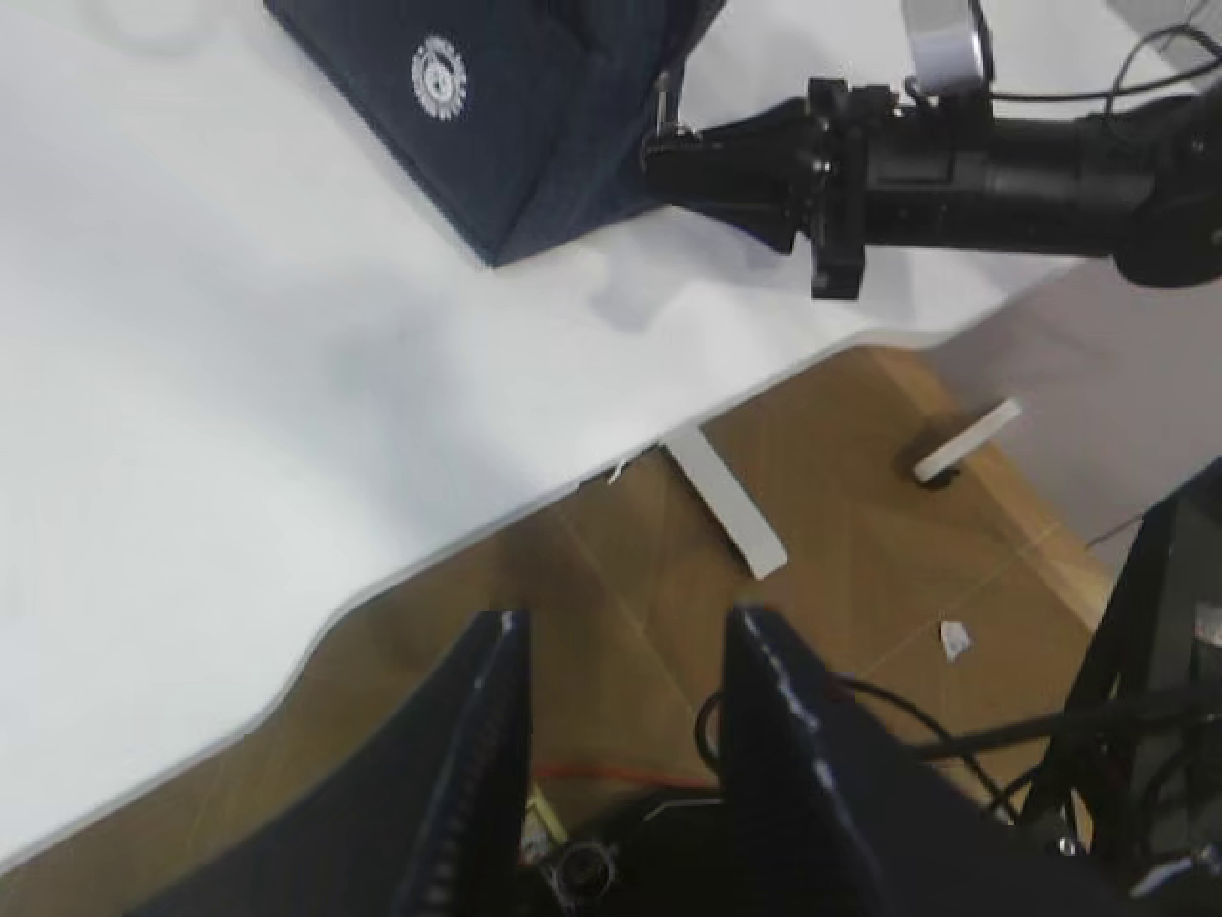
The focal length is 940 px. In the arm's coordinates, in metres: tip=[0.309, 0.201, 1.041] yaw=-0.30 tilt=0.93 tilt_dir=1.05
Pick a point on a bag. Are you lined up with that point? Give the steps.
Bag: pixel (516, 106)
Going straight down, the gripper lands at: (411, 870)
Offset right in the picture ≈ 0.003 m
Offset up in the picture ≈ 0.296 m
Picture right, in the arm's axes = (cos(yaw), sin(yaw)) = (cos(-0.30), sin(-0.30)) = (0.955, -0.296)
Picture up, in the arm's axes = (-sin(yaw), cos(yaw)) = (0.296, 0.955)
Move = offset right × picture right + offset up × picture up = 0.003 × (0.955, -0.296) + 0.296 × (0.296, 0.955) = (0.090, 0.282) m
New position = tip + move = (0.309, 0.201) + (0.090, 0.282) = (0.399, 0.483) m
Distance to move = √(0.090² + 0.282²) = 0.296 m
Lined up (within 0.02 m)? 0.296 ≥ 0.02, so no
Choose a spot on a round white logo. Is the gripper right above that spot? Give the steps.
Round white logo: pixel (440, 71)
Going straight down, the gripper lands at: (411, 870)
Offset right in the picture ≈ -0.032 m (as if seen from straight overhead; perspective puts the point's pixel right of the landing spot)
Offset up in the picture ≈ 0.322 m
Picture right, in the arm's axes = (cos(yaw), sin(yaw)) = (cos(-0.30), sin(-0.30)) = (0.955, -0.296)
Picture up, in the arm's axes = (-sin(yaw), cos(yaw)) = (0.296, 0.955)
Move = offset right × picture right + offset up × picture up = -0.032 × (0.955, -0.296) + 0.322 × (0.296, 0.955) = (0.065, 0.317) m
New position = tip + move = (0.309, 0.201) + (0.065, 0.317) = (0.374, 0.518) m
Distance to move = √(0.065² + 0.317²) = 0.324 m
Lined up (within 0.02 m)? 0.324 ≥ 0.02, so no
